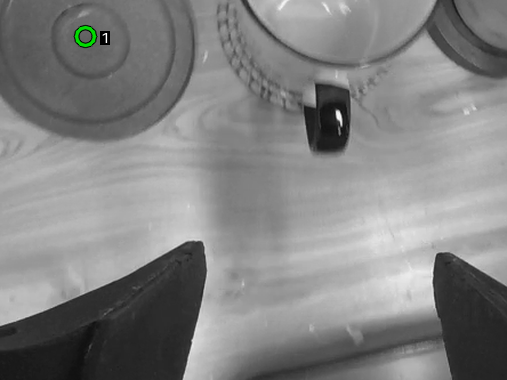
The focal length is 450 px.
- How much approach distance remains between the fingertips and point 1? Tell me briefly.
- Point 1: 5.5 inches.
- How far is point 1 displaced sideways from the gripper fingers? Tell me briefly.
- 5.1 inches to the left.
